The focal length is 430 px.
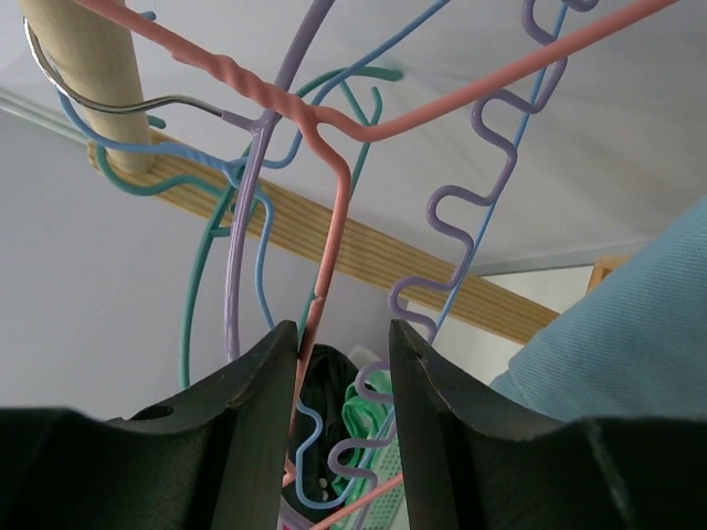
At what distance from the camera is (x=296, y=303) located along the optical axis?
0.983 meters

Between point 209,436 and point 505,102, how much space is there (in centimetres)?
41.9

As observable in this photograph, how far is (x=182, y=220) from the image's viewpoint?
888 millimetres

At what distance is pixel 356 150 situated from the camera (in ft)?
1.841

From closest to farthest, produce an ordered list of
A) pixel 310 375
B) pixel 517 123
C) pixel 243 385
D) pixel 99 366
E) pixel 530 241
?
pixel 243 385
pixel 517 123
pixel 530 241
pixel 310 375
pixel 99 366

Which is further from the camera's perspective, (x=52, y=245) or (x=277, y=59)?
(x=52, y=245)

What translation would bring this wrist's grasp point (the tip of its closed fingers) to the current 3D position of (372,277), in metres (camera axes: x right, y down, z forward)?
(0.021, -0.012, 0.238)

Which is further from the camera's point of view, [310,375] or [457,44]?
[310,375]

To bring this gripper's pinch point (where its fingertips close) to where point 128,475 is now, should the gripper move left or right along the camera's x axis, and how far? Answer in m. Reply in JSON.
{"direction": "left", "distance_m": 0.019}

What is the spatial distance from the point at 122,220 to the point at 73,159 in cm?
14.0

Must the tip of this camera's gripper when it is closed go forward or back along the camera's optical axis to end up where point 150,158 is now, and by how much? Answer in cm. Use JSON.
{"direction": "forward", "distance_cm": 14.9}

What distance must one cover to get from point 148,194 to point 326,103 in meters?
0.257

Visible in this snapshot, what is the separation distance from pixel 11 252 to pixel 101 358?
24.4 centimetres

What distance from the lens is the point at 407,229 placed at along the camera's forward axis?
775mm

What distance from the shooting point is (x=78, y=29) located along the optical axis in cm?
12.7

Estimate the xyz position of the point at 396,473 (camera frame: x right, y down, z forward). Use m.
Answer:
(0.071, 0.339, 0.713)

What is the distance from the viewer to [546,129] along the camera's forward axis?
42.0 cm

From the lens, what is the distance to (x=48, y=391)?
77.4 cm

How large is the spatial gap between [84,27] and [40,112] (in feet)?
2.752

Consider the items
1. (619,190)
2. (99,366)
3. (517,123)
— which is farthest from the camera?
(99,366)

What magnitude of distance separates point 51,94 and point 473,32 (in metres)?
0.703

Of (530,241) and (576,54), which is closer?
(576,54)

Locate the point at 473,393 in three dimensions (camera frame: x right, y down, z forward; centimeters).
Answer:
(2.5, 2.6, 8.8)

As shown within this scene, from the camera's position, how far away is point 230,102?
0.551 m

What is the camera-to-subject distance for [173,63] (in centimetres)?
51.1

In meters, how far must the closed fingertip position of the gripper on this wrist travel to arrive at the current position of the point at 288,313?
0.841

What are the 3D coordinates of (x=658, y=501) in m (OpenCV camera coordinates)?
(0.022, 0.017, 0.030)
